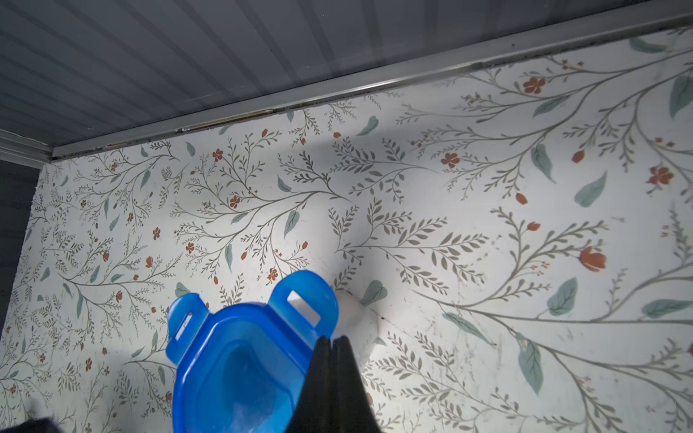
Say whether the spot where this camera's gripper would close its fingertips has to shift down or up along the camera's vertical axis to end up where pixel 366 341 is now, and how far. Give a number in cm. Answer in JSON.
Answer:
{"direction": "down", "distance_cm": 6.7}

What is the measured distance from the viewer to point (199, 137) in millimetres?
368

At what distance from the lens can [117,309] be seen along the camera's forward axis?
36.8 cm

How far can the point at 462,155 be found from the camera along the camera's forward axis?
23.7cm

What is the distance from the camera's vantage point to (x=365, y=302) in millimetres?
245

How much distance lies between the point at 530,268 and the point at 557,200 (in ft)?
0.191

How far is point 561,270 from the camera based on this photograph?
196 mm

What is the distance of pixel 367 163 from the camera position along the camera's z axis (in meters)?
0.269

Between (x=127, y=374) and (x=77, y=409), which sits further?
(x=77, y=409)

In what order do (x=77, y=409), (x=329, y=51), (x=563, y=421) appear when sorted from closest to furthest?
(x=563, y=421) < (x=329, y=51) < (x=77, y=409)

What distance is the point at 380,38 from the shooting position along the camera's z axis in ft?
0.850

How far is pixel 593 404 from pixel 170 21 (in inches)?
19.21

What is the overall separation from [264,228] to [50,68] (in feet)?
1.163

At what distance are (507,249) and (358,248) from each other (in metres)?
0.134

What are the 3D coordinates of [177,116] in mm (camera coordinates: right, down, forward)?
(-267, -151, 411)

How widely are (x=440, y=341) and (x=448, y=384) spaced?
0.104 feet

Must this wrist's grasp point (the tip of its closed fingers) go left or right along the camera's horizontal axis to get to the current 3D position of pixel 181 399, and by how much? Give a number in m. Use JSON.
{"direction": "left", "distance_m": 0.077}

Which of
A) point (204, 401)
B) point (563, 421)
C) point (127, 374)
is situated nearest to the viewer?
point (204, 401)

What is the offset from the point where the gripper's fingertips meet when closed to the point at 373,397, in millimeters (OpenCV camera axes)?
(35, 111, 133)

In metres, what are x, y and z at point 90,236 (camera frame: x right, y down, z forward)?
(-0.426, 0.040, 0.421)

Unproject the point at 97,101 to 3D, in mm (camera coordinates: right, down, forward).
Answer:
(-383, -167, 390)

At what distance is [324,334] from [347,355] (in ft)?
0.112

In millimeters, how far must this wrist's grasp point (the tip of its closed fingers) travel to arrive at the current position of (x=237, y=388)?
62

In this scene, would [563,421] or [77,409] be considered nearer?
[563,421]

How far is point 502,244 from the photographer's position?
213 mm

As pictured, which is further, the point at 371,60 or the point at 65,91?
the point at 65,91

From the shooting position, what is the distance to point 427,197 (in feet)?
0.793
